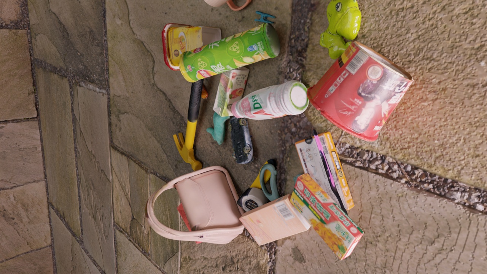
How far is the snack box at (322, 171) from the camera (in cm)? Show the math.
Edge pixels: (319, 134), (346, 212)
Real size ≈ 16.4 cm
Size in the image = sqrt((346 - 319)^2 + (212 - 134)^2) = 83 px
Focal length ≈ 350 px
Depth = focal length * real size / size in the image = 350 * 16.4 / 83 = 69.2 cm
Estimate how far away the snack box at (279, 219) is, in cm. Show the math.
Edge pixels: (249, 233), (299, 212)
Real size ≈ 12.2 cm
Size in the image = sqrt((299 - 249)^2 + (233 - 212)^2) = 54 px
Depth = focal length * real size / size in the image = 350 * 12.2 / 54 = 79.1 cm
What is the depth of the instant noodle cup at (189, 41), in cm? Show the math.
Edge pixels: (162, 37), (221, 37)
Real size ≈ 14.9 cm
Size in the image = 221 - 162 = 59 px
Depth = focal length * real size / size in the image = 350 * 14.9 / 59 = 88.4 cm
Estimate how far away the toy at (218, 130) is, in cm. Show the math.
Edge pixels: (228, 116), (219, 145)
Real size ≈ 7.9 cm
Size in the image = sqrt((228 - 219)^2 + (145 - 116)^2) = 30 px
Depth = focal length * real size / size in the image = 350 * 7.9 / 30 = 92.2 cm
